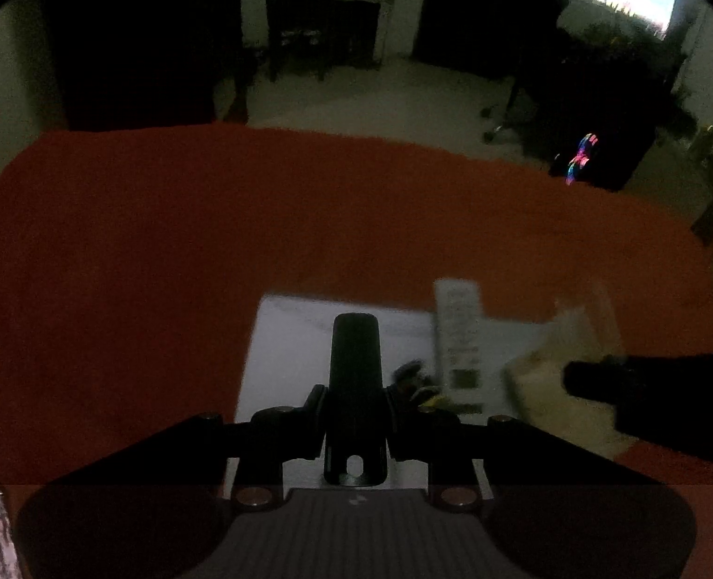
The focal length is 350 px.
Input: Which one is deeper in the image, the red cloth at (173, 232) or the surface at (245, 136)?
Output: the surface at (245, 136)
